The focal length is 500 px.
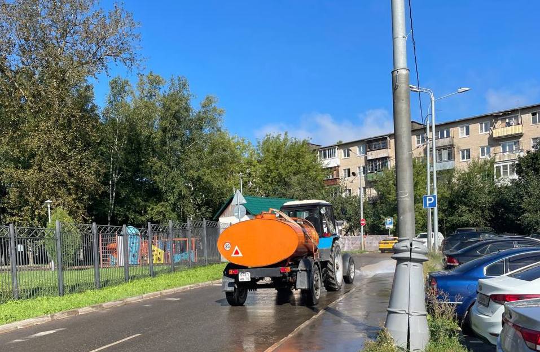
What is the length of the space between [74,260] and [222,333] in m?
8.43

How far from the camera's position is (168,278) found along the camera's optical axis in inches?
801

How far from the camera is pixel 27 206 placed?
108 ft

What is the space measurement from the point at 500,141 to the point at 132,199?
4267 centimetres

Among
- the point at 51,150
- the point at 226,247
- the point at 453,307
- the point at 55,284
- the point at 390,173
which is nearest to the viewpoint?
the point at 453,307

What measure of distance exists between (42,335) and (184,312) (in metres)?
3.41

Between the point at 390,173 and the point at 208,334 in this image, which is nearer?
the point at 208,334

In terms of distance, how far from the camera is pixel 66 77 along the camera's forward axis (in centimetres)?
3306

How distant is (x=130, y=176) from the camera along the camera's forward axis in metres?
46.7

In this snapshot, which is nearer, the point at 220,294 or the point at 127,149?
the point at 220,294

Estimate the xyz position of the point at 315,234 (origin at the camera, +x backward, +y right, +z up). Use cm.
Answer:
(-1459, 133, -171)

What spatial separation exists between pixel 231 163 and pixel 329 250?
36703 millimetres

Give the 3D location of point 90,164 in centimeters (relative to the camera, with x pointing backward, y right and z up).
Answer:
(-3625, -1299, 82)

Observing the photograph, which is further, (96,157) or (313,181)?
(313,181)

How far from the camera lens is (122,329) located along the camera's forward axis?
10.3m

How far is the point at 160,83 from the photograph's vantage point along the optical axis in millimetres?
45875

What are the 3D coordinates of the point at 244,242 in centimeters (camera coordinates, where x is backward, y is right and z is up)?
(-1240, -64, -164)

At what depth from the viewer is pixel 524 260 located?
30.6ft

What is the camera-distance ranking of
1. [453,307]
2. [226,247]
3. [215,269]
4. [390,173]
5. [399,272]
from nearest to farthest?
[399,272]
[453,307]
[226,247]
[215,269]
[390,173]

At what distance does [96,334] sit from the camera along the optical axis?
389 inches

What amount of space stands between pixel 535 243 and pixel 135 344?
1405 cm

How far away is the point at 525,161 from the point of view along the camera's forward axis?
47656 mm

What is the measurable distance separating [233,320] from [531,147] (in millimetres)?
55403
